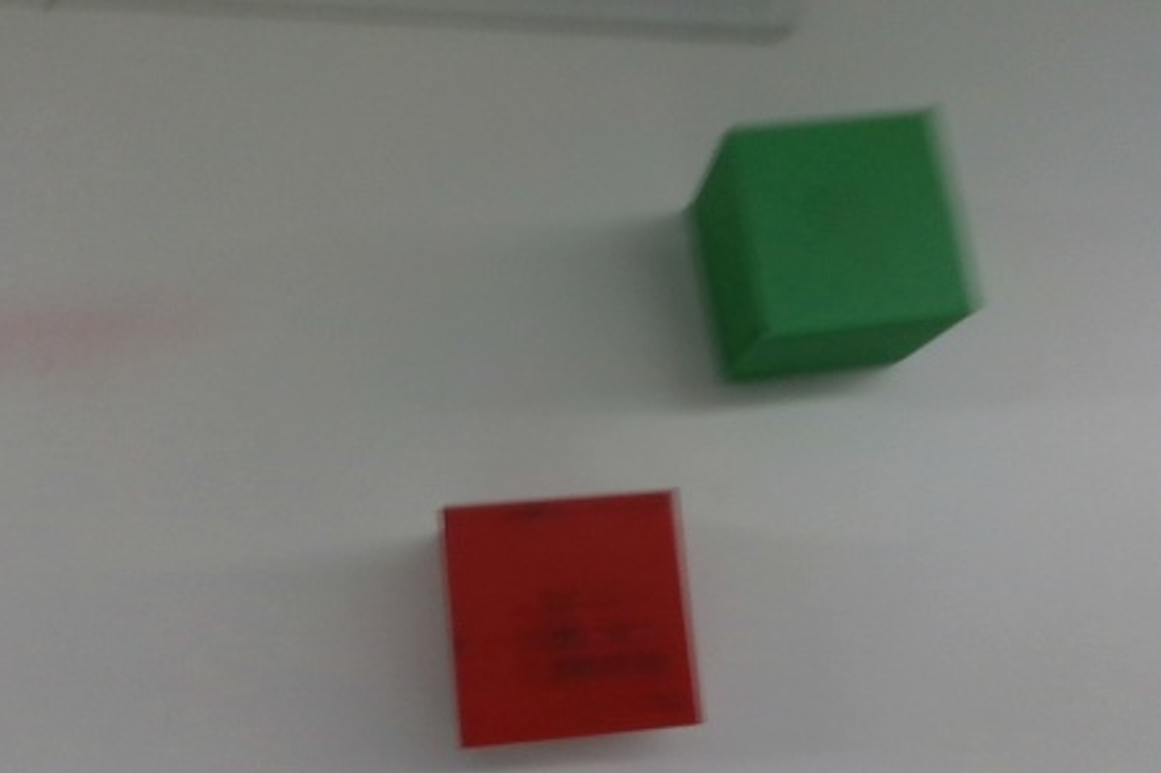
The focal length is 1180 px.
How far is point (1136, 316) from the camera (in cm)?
31.2
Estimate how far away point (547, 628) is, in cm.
23.7
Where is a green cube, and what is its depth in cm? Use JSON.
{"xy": [834, 243], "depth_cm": 26.2}
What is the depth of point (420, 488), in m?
0.295
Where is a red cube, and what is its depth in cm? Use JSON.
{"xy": [568, 620], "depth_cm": 23.7}
